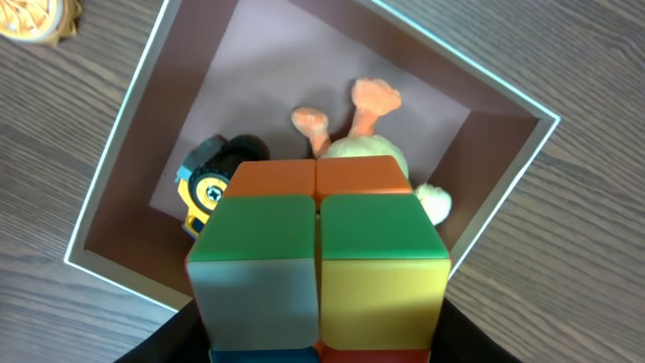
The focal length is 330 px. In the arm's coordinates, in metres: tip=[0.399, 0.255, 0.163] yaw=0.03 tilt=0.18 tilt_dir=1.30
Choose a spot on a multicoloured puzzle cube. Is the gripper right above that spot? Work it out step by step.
Multicoloured puzzle cube: at (317, 253)
Going straight down, the gripper lands at: (318, 300)
Gap right in the image ≈ -0.001 m
Gap up in the image ≈ 0.026 m
Image right, in the arm's axes = (cos(yaw), sin(yaw)) = (cos(0.03), sin(0.03)) = (1.000, 0.030)
Image up, in the arm's axes = (-sin(yaw), cos(yaw)) = (-0.030, 1.000)
Move = gap right * image right + gap up * image up = -0.001 * (1.000, 0.030) + 0.026 * (-0.030, 1.000) = (-0.002, 0.026) m
Target = tip + move = (0.399, 0.255) + (-0.002, 0.026) = (0.397, 0.281) m
Distance to move = sqrt((-0.002)^2 + 0.026^2) = 0.026 m
Lined up (within 0.02 m)? 0.026 >= 0.02, so no
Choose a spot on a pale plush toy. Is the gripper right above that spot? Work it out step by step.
Pale plush toy: at (363, 112)
Going straight down, the gripper lands at: (318, 300)
Gap right in the image ≈ 0.036 m
Gap up in the image ≈ 0.046 m
Image right, in the arm's axes = (cos(yaw), sin(yaw)) = (cos(0.03), sin(0.03)) = (1.000, 0.030)
Image up, in the arm's axes = (-sin(yaw), cos(yaw)) = (-0.030, 1.000)
Move = gap right * image right + gap up * image up = 0.036 * (1.000, 0.030) + 0.046 * (-0.030, 1.000) = (0.035, 0.047) m
Target = tip + move = (0.399, 0.255) + (0.035, 0.047) = (0.434, 0.302) m
Distance to move = sqrt(0.035^2 + 0.047^2) = 0.059 m
Lined up (within 0.02 m)? 0.059 >= 0.02, so no
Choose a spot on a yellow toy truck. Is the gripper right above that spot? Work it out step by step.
Yellow toy truck: at (207, 182)
Going straight down, the gripper lands at: (318, 300)
Gap right in the image ≈ -0.061 m
Gap up in the image ≈ 0.008 m
Image right, in the arm's axes = (cos(yaw), sin(yaw)) = (cos(0.03), sin(0.03)) = (1.000, 0.030)
Image up, in the arm's axes = (-sin(yaw), cos(yaw)) = (-0.030, 1.000)
Move = gap right * image right + gap up * image up = -0.061 * (1.000, 0.030) + 0.008 * (-0.030, 1.000) = (-0.061, 0.006) m
Target = tip + move = (0.399, 0.255) + (-0.061, 0.006) = (0.338, 0.261) m
Distance to move = sqrt((-0.061)^2 + 0.006^2) = 0.061 m
Lined up (within 0.02 m)? 0.061 >= 0.02, so no
